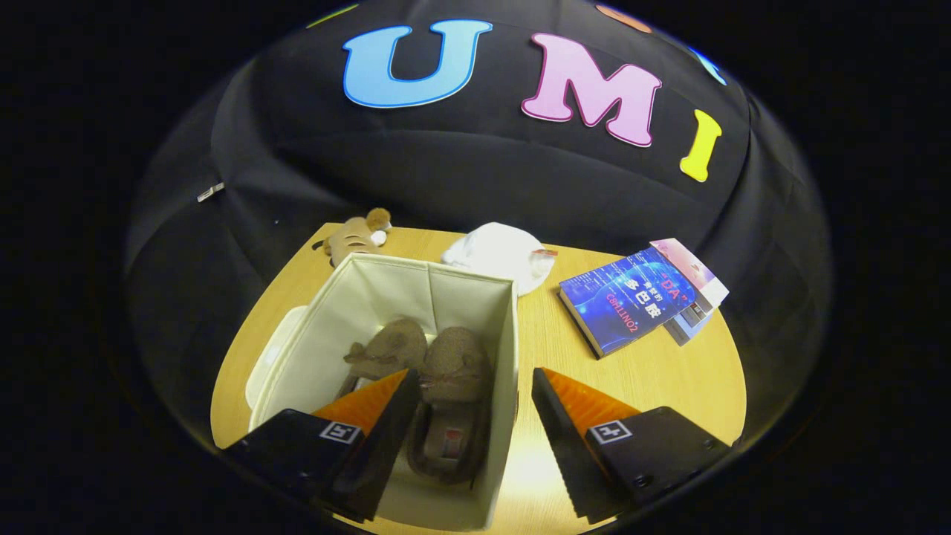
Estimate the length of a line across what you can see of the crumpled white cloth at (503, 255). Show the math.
Physical span ≈ 14.7 cm
Opposite edges: (462, 238), (548, 274)
Span in the image = √((548 - 462)² + (274 - 238)²) = 93 px
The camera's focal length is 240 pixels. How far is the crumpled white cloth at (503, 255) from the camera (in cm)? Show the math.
Distance from the camera = focal length · physical span / span in the image = 240 · 14.7 / 93 = 37.9 cm
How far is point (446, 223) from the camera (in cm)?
61.4
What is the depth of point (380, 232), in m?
0.496
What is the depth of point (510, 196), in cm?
55.6
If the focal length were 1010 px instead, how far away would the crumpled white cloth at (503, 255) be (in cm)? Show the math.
Distance from the camera = focal length · physical span / span in the image = 1010 · 14.7 / 93 = 159.6 cm
